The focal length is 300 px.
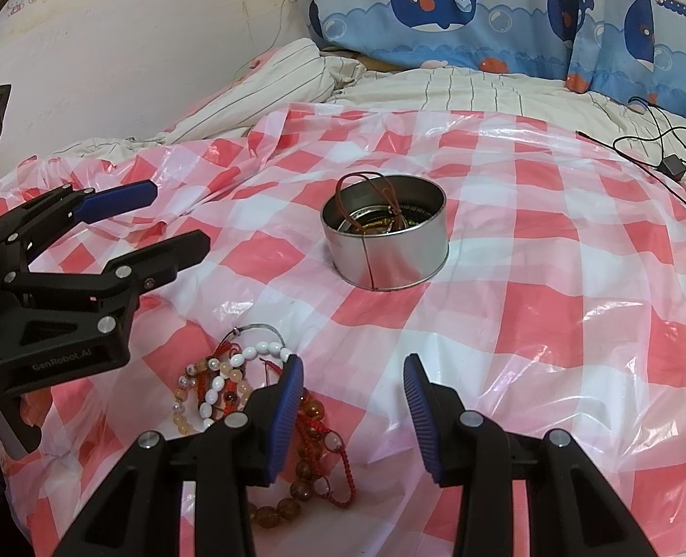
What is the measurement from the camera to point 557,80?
552mm

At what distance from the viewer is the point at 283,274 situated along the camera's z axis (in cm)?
23.8

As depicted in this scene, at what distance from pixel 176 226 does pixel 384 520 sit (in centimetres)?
34.1

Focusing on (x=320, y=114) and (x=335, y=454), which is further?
(x=320, y=114)

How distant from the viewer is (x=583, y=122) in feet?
1.28

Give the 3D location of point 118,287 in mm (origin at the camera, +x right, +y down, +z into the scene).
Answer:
(-86, 2, 91)

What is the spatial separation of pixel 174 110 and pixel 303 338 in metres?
0.83

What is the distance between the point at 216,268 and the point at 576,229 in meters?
0.30

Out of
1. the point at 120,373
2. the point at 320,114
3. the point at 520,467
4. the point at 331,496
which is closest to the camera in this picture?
the point at 520,467

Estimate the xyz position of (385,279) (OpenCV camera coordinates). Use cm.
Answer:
(3.0, 0.1, 21.4)

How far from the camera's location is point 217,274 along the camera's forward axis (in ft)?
0.77

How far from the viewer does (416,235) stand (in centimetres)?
19.3

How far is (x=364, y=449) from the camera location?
130 millimetres

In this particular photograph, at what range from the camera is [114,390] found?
0.17 meters

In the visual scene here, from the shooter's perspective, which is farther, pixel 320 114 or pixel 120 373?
pixel 320 114

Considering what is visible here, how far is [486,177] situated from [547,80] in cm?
67.3

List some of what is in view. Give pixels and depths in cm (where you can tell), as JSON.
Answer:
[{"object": "red-and-white checked plastic sheet", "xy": [571, 305], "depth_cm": 14.7}, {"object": "round metal tin", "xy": [401, 261], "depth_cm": 20.3}, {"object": "charger", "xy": [669, 163]}]

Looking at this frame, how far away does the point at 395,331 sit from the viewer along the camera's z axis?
7.00 inches
